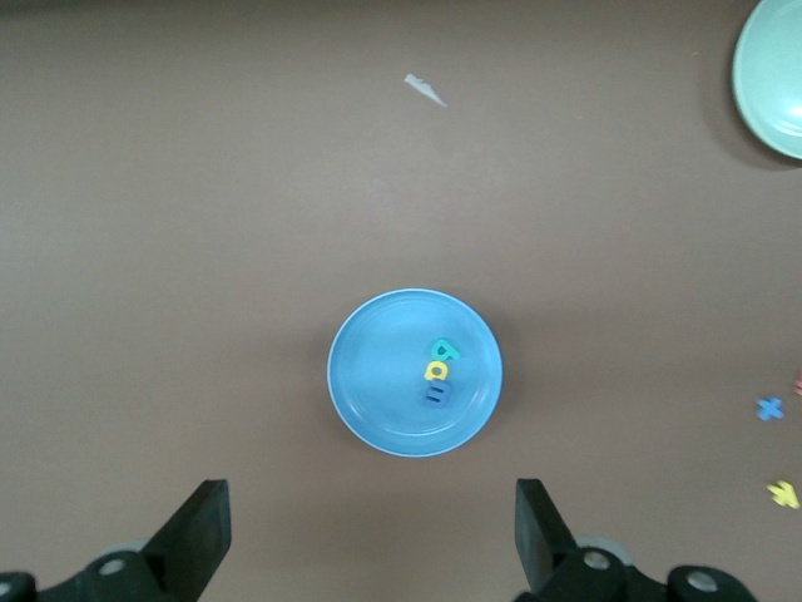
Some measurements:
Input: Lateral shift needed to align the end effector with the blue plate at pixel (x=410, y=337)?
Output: right by 1.6 cm
